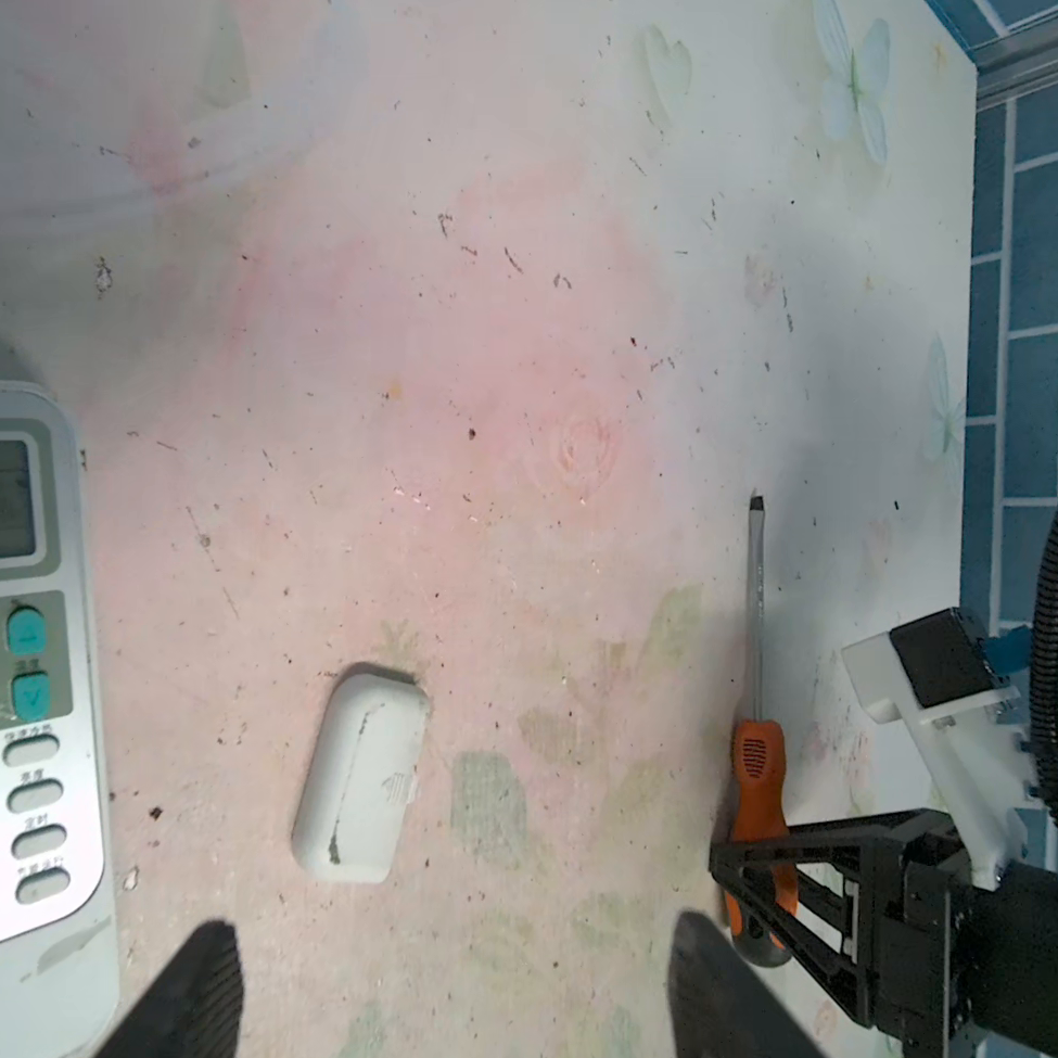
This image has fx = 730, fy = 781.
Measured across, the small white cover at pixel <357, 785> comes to 3.4 cm.
